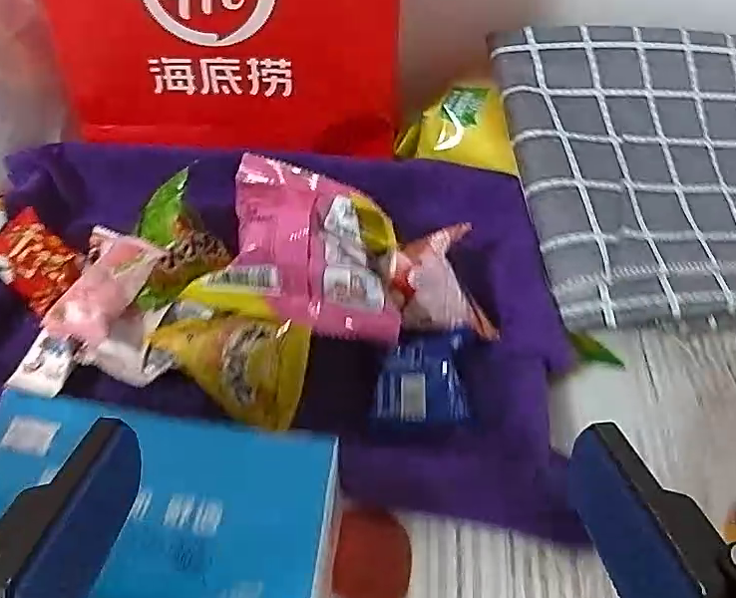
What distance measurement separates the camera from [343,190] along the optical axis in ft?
1.02

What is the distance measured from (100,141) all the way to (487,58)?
304 millimetres

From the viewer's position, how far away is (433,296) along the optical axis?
12.51 inches

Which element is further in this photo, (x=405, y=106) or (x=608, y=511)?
(x=405, y=106)

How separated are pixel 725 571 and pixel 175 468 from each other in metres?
0.20

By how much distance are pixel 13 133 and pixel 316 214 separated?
0.26 m

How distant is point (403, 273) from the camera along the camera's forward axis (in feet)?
1.03

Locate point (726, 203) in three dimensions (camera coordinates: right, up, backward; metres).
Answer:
(0.253, 0.064, -0.377)

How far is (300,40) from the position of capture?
33.9 centimetres

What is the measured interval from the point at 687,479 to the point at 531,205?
187 mm

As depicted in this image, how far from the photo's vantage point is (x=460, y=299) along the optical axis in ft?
1.06

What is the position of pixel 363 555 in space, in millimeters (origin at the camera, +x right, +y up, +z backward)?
(-2, -118, -264)

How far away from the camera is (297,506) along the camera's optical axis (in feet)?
0.72

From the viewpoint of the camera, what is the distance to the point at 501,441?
0.27 m

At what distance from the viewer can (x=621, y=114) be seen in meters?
0.40

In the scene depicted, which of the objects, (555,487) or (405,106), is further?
(405,106)

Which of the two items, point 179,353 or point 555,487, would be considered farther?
point 179,353

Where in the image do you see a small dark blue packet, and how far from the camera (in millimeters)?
(420,382), 303 millimeters
